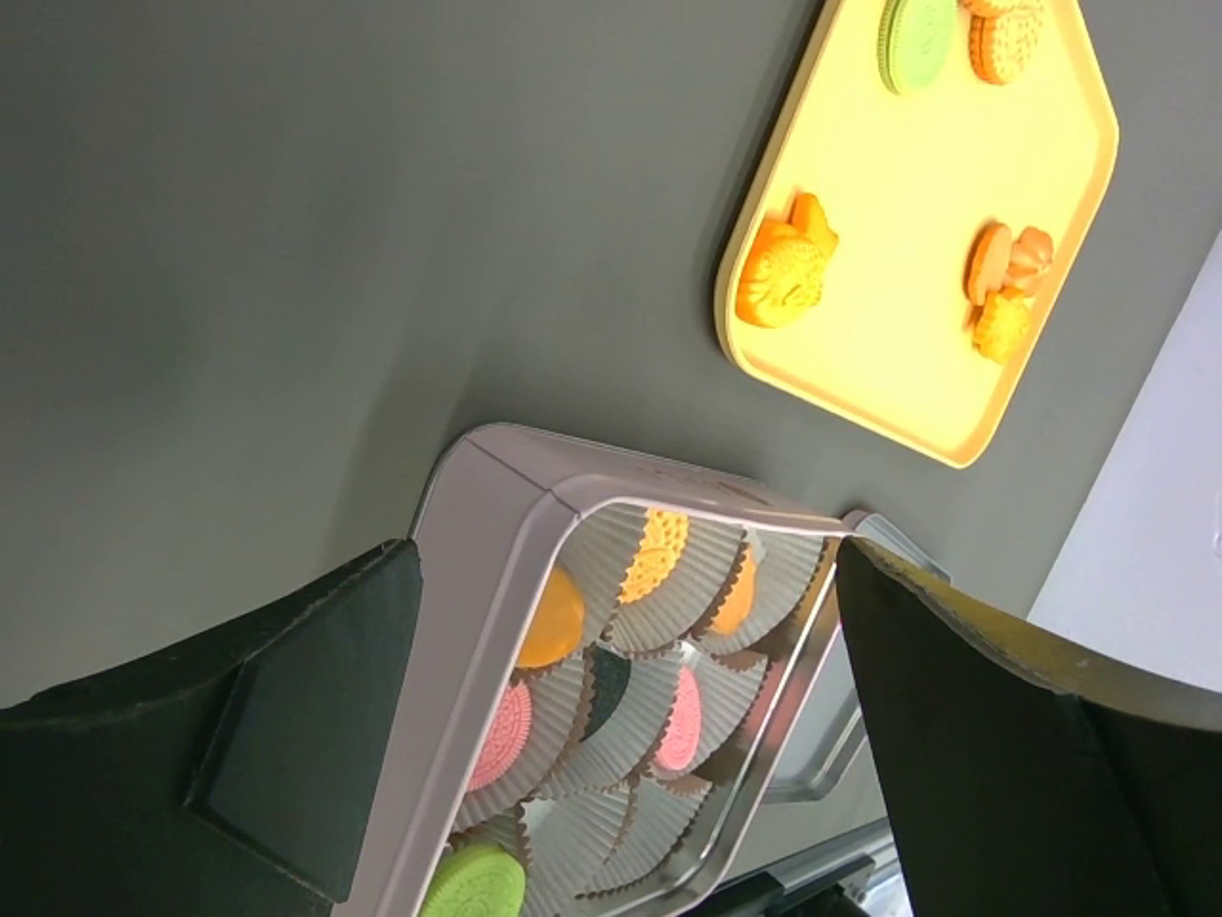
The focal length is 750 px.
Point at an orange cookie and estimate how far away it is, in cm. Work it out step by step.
Position in the image: (990, 256)
Edge pixels: (979, 303), (999, 224)
Apparent span = sqrt((999 - 979)**2 + (303 - 224)**2) = 81 px
Actual span ~ 4.2 cm
Distance from the camera = focal length * actual span / apparent span = 750 * 4.2 / 81 = 38.9 cm
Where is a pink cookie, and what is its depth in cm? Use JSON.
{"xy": [680, 740], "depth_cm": 31.0}
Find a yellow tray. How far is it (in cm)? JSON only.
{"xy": [913, 170], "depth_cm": 32.9}
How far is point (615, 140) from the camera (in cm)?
22.0
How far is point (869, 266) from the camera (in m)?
0.33
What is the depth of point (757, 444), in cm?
32.9
